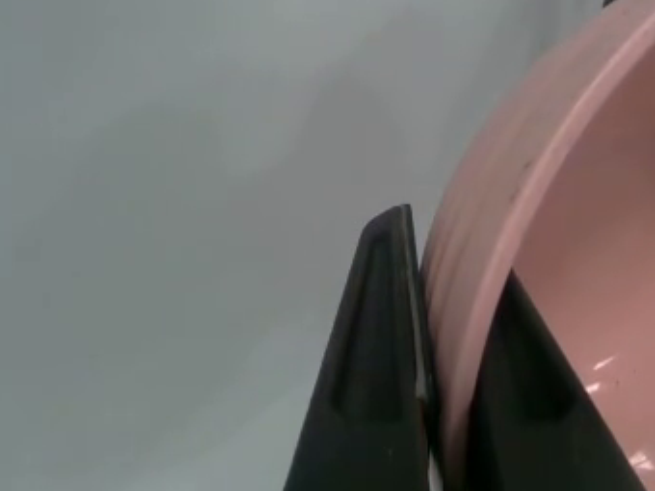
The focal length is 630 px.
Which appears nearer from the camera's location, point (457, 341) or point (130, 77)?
point (457, 341)

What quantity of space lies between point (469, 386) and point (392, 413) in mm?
10

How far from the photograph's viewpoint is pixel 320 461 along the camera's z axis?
71 millimetres

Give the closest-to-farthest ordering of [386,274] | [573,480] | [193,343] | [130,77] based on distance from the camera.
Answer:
1. [573,480]
2. [386,274]
3. [130,77]
4. [193,343]

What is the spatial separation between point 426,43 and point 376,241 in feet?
0.358

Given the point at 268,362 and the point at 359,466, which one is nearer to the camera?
the point at 359,466

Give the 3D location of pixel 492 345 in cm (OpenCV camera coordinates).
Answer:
(2.3, 1.4, 8.4)

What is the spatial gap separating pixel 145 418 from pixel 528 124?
0.646ft

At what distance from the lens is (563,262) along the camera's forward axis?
0.443 ft

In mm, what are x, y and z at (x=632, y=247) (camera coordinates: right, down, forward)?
(71, 0, 140)

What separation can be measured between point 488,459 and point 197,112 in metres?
0.120

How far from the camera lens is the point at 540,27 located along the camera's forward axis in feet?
0.713

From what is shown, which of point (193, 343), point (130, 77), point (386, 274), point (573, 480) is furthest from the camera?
point (193, 343)

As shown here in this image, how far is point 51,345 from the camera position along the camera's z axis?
18.9cm

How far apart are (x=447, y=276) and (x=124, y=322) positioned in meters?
0.138

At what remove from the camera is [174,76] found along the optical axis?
153 mm

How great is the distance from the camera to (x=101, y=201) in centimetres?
16.6

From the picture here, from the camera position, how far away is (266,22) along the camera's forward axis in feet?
0.514

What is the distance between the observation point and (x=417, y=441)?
0.071 metres

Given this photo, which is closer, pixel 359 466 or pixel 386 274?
pixel 359 466

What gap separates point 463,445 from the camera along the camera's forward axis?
0.257ft

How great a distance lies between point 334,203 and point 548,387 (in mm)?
145

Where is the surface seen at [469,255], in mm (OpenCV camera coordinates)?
(19, 1, 83)
